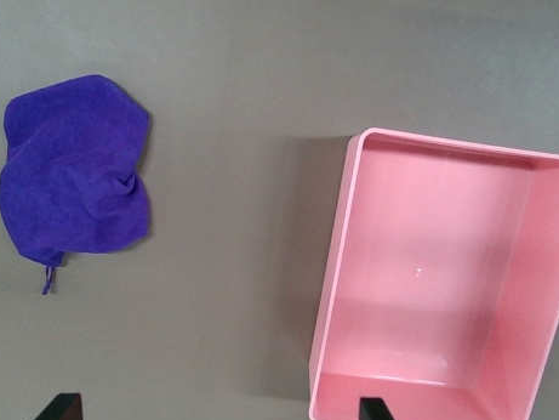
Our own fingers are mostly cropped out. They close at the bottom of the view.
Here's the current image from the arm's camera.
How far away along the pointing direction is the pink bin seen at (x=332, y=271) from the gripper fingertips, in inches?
13.0 inches.

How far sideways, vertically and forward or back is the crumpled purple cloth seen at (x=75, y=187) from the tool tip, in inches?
Left: 7.3 inches, then up: 2.8 inches, then forward: 14.5 inches.

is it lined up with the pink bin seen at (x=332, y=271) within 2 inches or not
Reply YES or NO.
NO.

